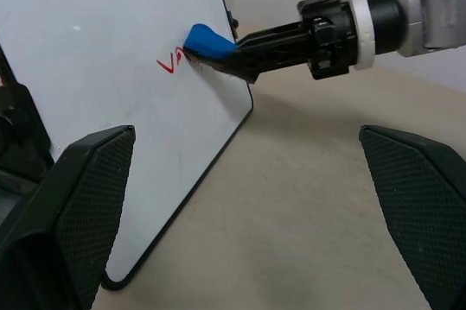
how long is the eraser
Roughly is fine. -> It measures roughly 39 millimeters.
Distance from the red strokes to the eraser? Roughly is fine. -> Around 40 millimeters.
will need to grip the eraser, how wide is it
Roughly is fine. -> Best guess: 22 millimeters.
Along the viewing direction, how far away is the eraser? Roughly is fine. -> It's roughly 276 millimeters from the lens.
